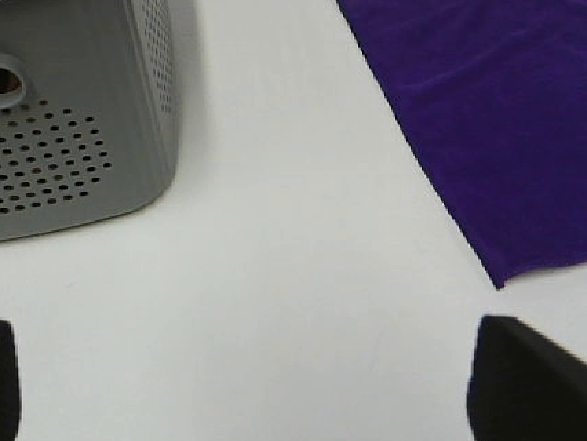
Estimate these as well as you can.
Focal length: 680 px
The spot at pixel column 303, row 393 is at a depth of 38 cm.
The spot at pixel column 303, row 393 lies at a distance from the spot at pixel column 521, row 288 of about 14 cm.
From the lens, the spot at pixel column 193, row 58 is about 57 cm away.
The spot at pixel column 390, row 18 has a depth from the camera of 59 cm.
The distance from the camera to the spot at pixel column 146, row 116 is 41 cm.
